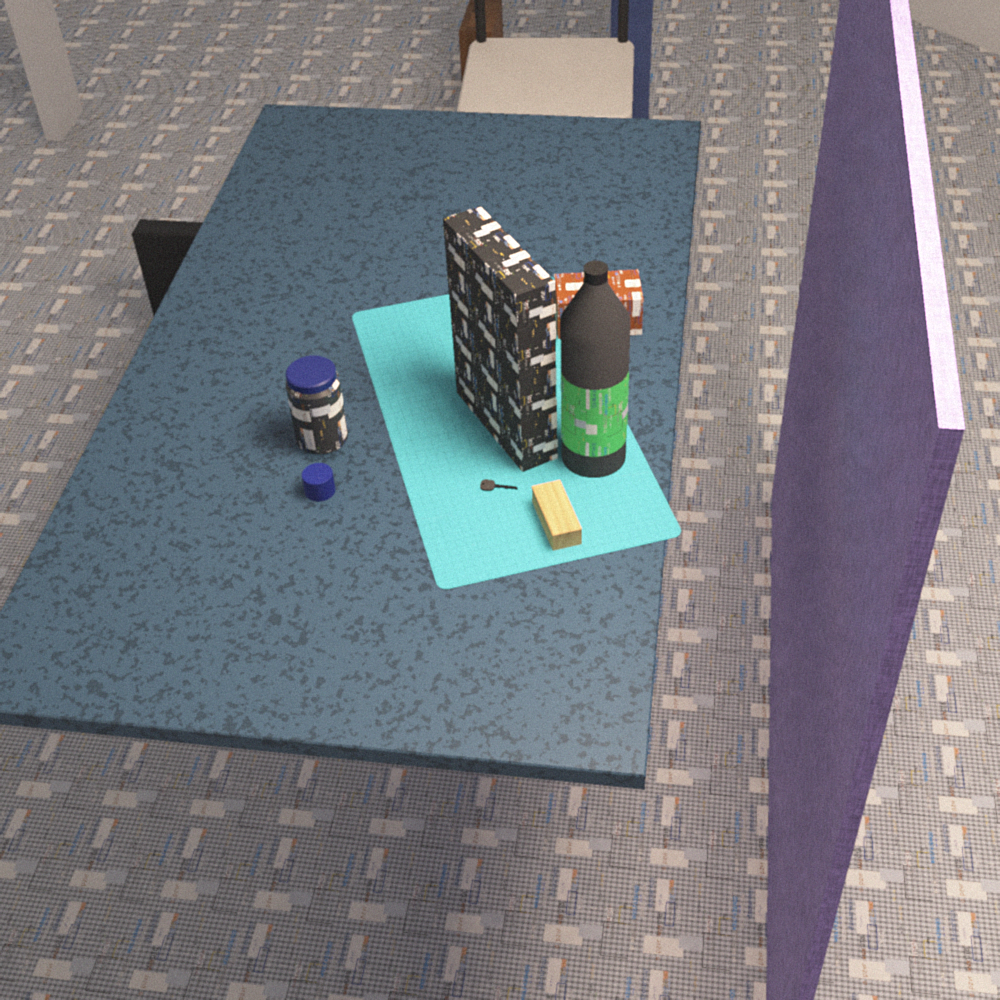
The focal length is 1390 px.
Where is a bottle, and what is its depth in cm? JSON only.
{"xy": [594, 377], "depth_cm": 173.9}
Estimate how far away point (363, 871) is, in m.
2.498
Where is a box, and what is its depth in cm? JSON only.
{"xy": [503, 336], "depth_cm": 175.2}
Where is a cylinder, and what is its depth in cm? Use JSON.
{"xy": [318, 482], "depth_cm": 183.0}
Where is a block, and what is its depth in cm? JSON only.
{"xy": [556, 515], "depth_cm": 177.3}
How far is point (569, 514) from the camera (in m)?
1.773
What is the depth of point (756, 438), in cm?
326.5
